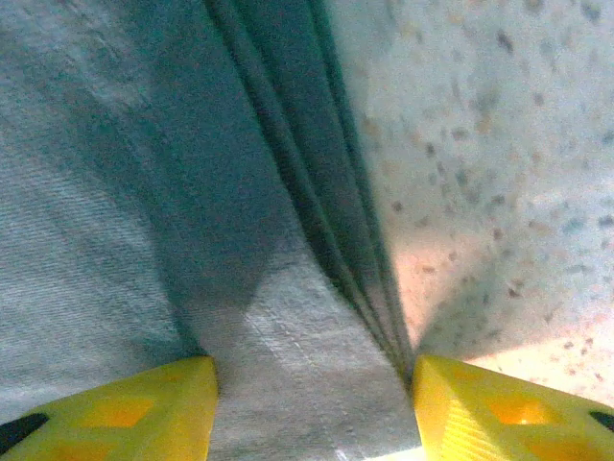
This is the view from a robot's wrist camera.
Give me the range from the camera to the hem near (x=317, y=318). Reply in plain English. By my estimate, the hem near (x=317, y=318) is 8.3 cm from the camera.
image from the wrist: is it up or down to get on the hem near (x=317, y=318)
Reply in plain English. To face the hem near (x=317, y=318) head-on, the arm should shift in its camera frame up.
